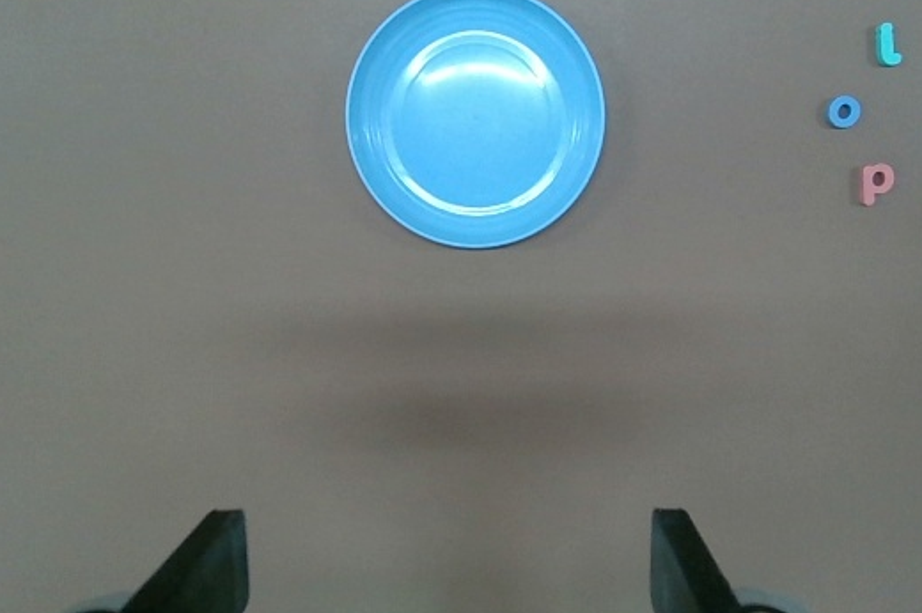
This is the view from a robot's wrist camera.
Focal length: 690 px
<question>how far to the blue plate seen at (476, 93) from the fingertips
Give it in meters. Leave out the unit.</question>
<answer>0.420</answer>
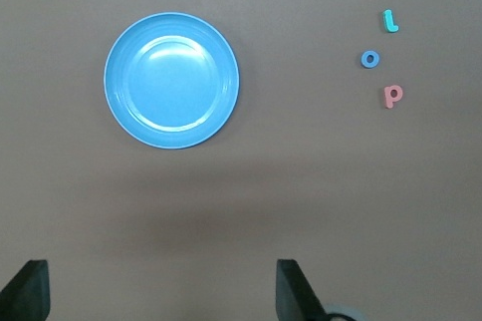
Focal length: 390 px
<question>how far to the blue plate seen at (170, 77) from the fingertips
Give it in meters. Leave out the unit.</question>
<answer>0.432</answer>
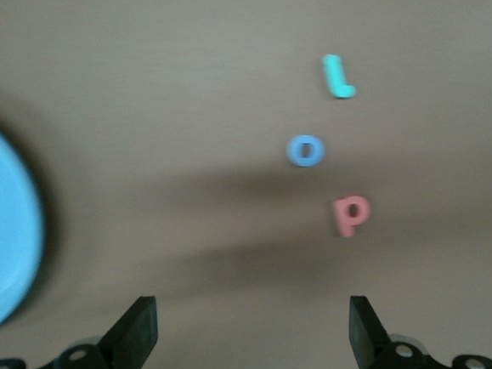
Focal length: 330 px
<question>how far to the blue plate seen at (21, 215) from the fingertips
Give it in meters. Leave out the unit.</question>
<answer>0.189</answer>
